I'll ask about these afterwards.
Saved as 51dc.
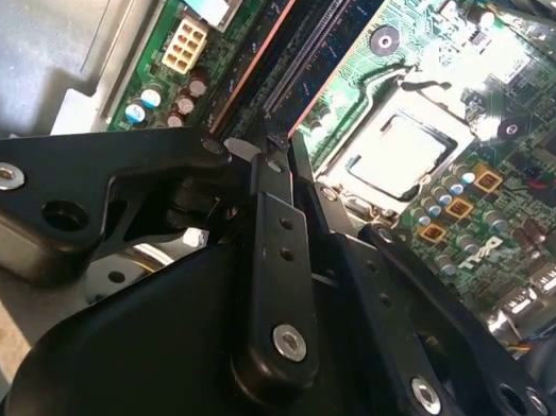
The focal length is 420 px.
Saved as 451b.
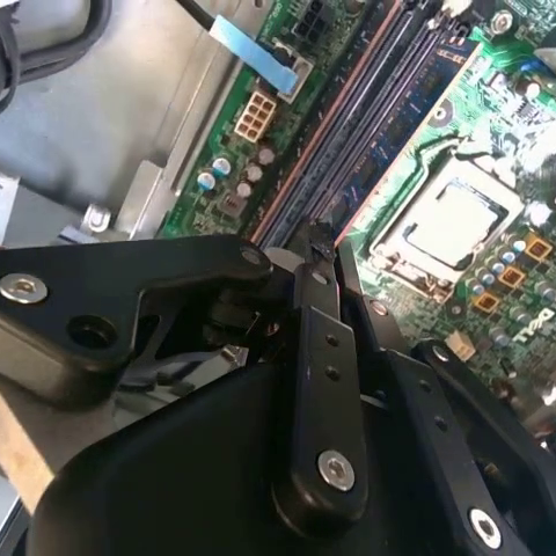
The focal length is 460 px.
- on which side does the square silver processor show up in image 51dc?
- Right.
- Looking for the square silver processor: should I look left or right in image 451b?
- Right.
